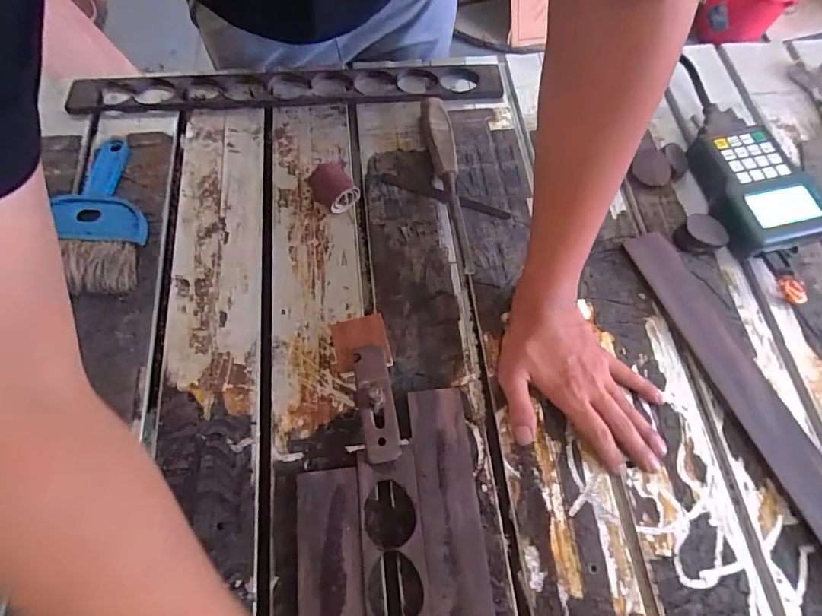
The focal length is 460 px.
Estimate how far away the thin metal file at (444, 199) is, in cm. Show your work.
Edge pixels: (379, 175), (511, 218)
Physical size ≈ 15.1 cm
Apparent size = √((511 − 379)² + (218 − 175)²) = 139 px
Distance = focal length × physical size / apparent size = 460 × 15.1 / 139 = 50.0 cm
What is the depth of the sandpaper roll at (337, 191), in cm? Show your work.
Edge pixels: (317, 165), (349, 209)
Physical size ≈ 5.8 cm
Apparent size = √((349 − 317)² + (209 − 165)²) = 54 px
Distance = focal length × physical size / apparent size = 460 × 5.8 / 54 = 49.4 cm
